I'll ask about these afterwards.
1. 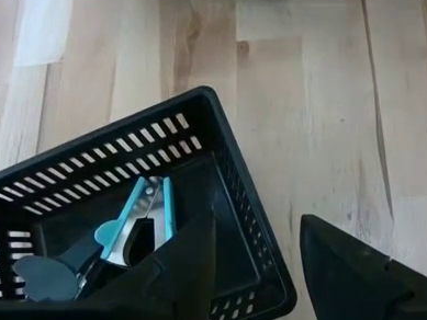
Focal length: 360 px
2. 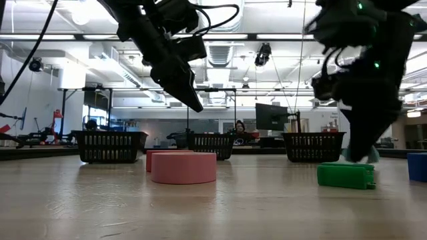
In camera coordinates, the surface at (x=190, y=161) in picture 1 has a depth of two hundred twenty-four millimetres.
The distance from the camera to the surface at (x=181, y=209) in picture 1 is two hundred seventeen millimetres.
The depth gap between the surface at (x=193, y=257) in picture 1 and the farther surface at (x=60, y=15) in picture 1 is two hundred sixteen millimetres.
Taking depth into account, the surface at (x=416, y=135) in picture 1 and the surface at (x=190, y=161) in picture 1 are one hundred thirty-five millimetres apart.
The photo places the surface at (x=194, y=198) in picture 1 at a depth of two hundred seventeen millimetres.
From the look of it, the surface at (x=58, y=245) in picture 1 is two hundred twenty-six millimetres from the camera.
